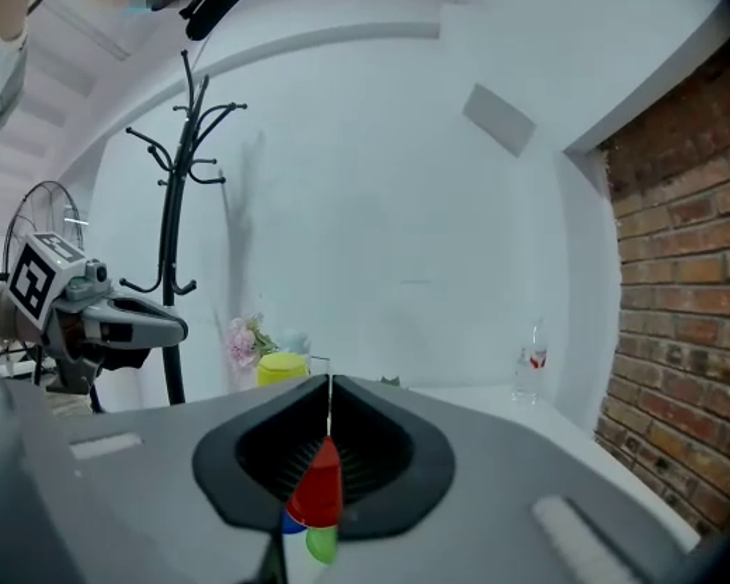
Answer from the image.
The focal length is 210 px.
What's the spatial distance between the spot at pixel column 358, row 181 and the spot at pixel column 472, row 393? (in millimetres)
681
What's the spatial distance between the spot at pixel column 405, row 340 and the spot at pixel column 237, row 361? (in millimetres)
433
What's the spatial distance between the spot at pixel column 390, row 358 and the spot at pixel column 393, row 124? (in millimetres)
725
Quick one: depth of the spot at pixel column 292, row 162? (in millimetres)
595
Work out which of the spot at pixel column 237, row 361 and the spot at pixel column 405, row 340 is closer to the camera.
spot at pixel column 237, row 361
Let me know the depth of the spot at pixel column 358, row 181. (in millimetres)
587
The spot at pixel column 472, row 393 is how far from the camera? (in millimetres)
537
